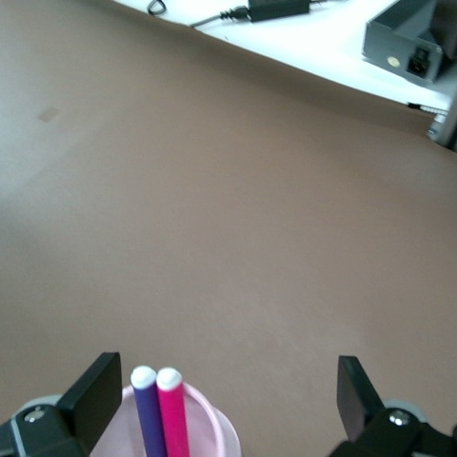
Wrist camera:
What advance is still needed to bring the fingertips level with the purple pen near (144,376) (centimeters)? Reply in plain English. Depth-wise, along the approach, the purple pen near (144,376) lies in front of the fingers by 5.3cm.
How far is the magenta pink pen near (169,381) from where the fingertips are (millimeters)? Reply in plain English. The magenta pink pen near (169,381) sits 73mm from the gripper's fingertips.
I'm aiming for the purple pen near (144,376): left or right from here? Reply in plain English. Aligning the TCP with the purple pen near (144,376) requires a shift to the left.
